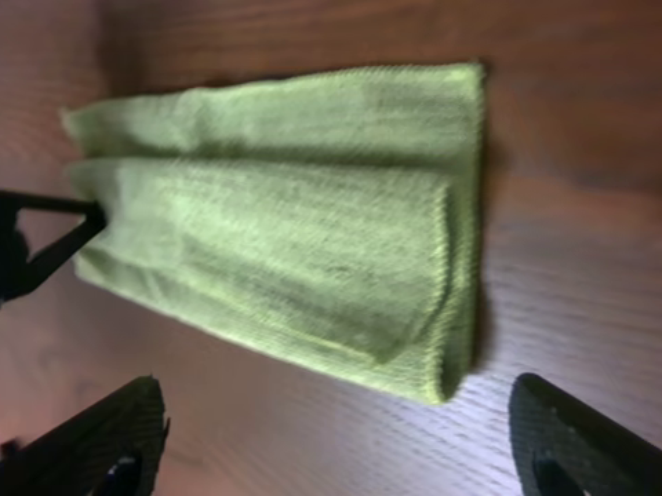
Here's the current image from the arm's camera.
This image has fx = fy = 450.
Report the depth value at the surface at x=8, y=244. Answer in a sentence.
The camera sees the surface at x=8, y=244 at a depth of 25.7 cm.

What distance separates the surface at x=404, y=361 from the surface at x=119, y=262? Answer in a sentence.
The direct distance between the surface at x=404, y=361 and the surface at x=119, y=262 works out to 22.4 cm.

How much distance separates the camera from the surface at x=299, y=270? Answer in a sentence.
Relative to the camera, the surface at x=299, y=270 sits at a depth of 20.0 cm.

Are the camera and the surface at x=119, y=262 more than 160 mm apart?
yes

